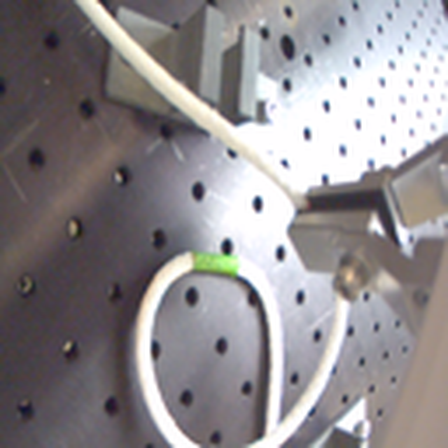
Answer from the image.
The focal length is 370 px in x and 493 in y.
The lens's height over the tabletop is 0.135 m.
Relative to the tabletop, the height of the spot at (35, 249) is 0.000 m.
